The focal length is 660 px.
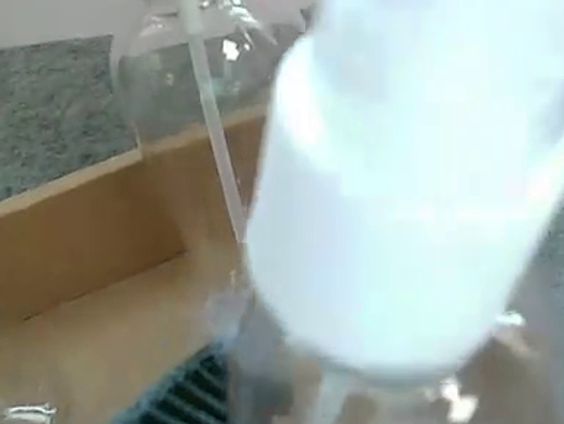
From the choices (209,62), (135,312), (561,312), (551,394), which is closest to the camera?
(551,394)

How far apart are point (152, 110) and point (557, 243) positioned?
119 mm

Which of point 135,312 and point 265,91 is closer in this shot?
point 265,91

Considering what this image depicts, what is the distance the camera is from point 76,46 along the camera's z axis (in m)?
0.315

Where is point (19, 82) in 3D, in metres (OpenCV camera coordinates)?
(-0.117, -0.058, 0.304)

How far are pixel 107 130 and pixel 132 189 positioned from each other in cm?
8.8

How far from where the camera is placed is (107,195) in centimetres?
18.5

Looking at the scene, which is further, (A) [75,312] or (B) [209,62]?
(A) [75,312]

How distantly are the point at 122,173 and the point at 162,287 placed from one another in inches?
1.51

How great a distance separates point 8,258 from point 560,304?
150 mm

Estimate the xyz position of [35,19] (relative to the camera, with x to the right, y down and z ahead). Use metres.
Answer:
(-0.113, -0.088, 0.312)

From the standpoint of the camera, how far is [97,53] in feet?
1.006

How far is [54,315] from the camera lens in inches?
7.94

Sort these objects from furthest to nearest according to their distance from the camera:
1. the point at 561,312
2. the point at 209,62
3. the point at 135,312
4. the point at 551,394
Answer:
the point at 135,312 → the point at 561,312 → the point at 209,62 → the point at 551,394

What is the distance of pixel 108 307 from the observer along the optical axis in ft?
0.655

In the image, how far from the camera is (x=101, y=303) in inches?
7.93

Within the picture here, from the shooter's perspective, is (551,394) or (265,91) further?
(265,91)

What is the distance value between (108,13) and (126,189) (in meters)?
0.150

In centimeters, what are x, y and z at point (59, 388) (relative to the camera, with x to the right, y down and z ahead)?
(-6.1, 4.8, 18.3)

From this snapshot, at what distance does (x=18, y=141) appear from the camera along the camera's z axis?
0.896 feet

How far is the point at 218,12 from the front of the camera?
12.2cm

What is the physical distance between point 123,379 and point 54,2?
0.637 feet

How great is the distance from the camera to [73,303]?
0.203 m
